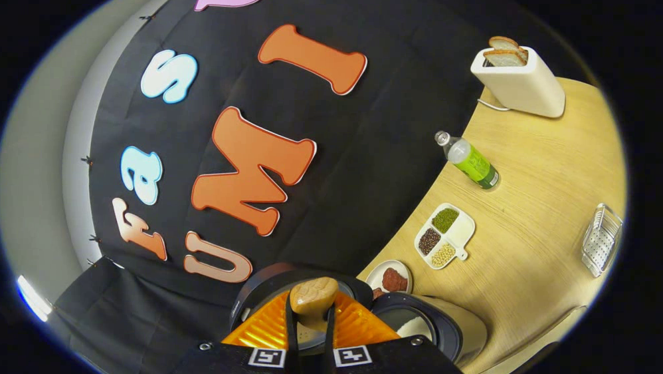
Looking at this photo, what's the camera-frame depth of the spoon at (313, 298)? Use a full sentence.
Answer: Along the camera's viewing axis, the spoon at (313, 298) is 10 centimeters out.
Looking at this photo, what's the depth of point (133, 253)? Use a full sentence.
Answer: Along the camera's viewing axis, point (133, 253) is 69 centimeters out.
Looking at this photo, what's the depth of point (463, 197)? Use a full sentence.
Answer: Along the camera's viewing axis, point (463, 197) is 51 centimeters out.
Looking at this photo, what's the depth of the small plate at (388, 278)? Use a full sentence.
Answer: Along the camera's viewing axis, the small plate at (388, 278) is 61 centimeters out.
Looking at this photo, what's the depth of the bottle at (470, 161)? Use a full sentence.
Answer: Along the camera's viewing axis, the bottle at (470, 161) is 38 centimeters out.
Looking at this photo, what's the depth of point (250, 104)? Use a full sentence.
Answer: Along the camera's viewing axis, point (250, 104) is 54 centimeters out.
